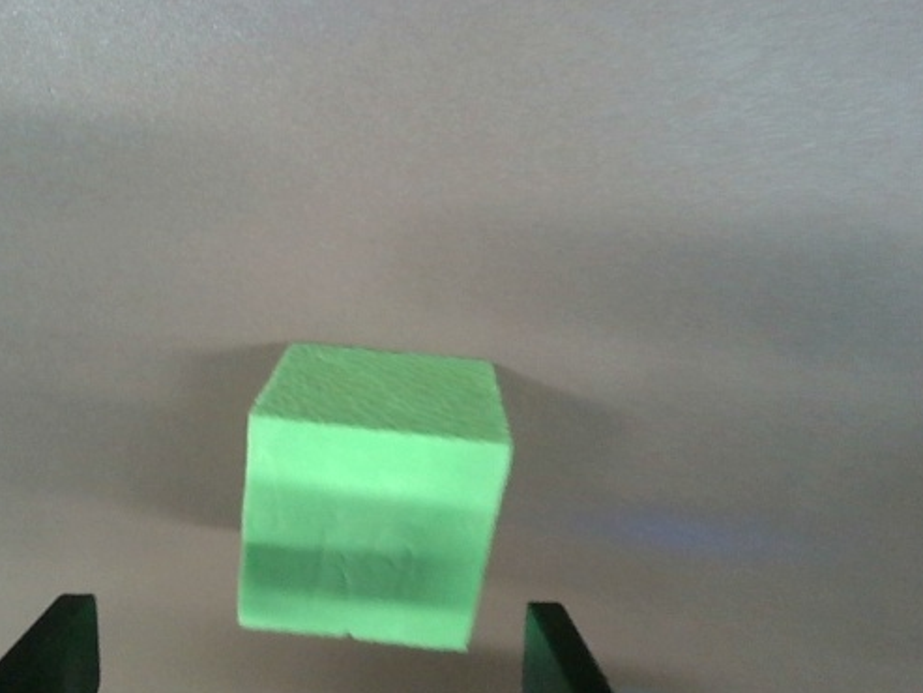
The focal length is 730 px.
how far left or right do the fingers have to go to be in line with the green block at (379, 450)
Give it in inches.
0.6 inches to the right.
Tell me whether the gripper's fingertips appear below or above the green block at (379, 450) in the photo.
Below.
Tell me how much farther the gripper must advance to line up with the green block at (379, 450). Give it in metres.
0.008 metres.
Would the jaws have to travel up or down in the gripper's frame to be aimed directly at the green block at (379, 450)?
Up.
